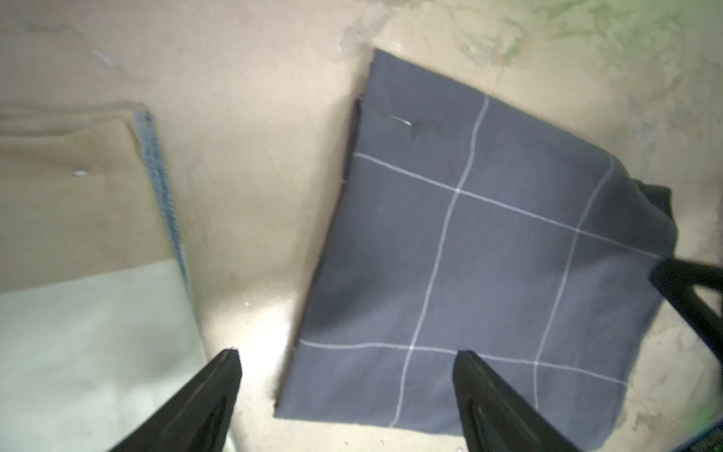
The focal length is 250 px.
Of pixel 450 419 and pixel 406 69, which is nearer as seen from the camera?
pixel 406 69

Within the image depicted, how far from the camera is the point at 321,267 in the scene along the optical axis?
13.5cm

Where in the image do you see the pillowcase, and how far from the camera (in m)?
(469, 254), 0.152 m

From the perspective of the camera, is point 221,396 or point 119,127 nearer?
point 221,396

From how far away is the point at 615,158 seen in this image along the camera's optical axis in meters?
0.178

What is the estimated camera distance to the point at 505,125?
0.154m

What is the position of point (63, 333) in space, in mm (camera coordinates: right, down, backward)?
(-122, 46, -108)

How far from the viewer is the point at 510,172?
0.156 metres

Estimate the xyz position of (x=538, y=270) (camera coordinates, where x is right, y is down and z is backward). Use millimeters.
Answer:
(124, 31, -165)

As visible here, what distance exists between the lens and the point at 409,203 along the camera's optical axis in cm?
14.1

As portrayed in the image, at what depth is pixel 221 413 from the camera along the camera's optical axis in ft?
0.256

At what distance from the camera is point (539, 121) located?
6.34 inches

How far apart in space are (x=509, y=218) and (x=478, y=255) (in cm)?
3.0

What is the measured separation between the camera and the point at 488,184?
0.152m

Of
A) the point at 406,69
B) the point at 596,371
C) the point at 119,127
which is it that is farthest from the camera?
the point at 596,371

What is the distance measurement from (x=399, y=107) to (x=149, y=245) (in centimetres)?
13.7

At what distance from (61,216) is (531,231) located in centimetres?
24.5

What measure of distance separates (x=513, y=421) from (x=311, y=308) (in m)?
0.095
